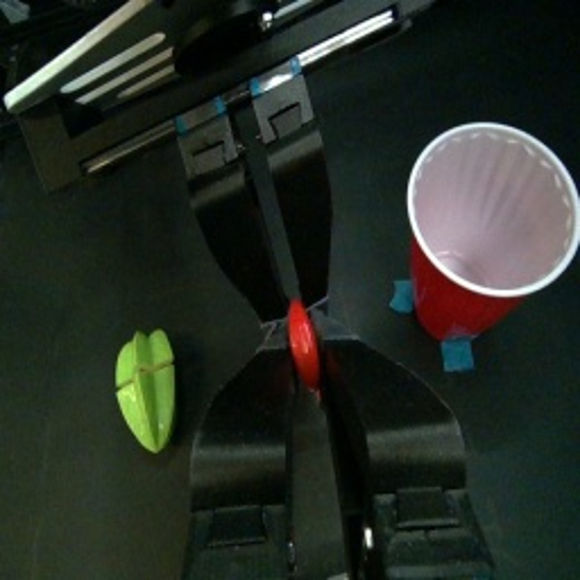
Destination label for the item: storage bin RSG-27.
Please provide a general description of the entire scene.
Black gripper fingers extend over a dark surface, with a small red object at their tips. A red cup with a white interior stands on the right near pieces of blue tape, and a green, ridged object lies on the left. A second pair of black fingers and some equipment appear towards the top.
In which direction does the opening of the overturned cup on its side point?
The cup is not overturned; it stands upright.
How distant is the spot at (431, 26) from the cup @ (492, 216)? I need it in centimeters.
roughly 27.4 centimetres
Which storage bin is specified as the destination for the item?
Storage bin RSG-27.
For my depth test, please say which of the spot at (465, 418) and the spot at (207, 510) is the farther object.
the spot at (465, 418)
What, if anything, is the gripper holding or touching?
A small, rounded red object.
